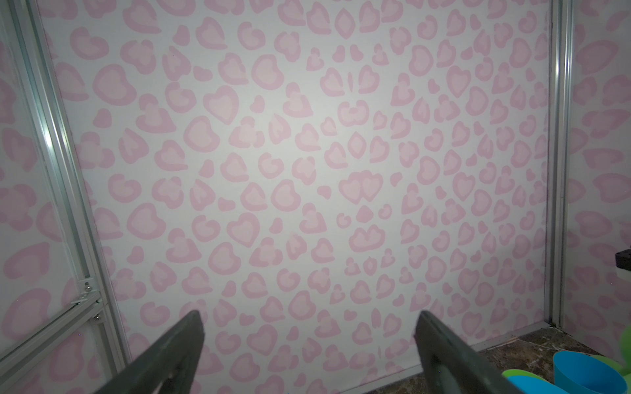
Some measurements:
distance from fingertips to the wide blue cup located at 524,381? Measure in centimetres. approximately 33.3 cm
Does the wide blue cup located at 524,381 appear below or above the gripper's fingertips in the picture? below
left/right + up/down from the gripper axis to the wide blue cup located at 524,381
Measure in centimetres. right: 25.3 cm, down: 20.3 cm
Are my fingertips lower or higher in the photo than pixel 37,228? lower
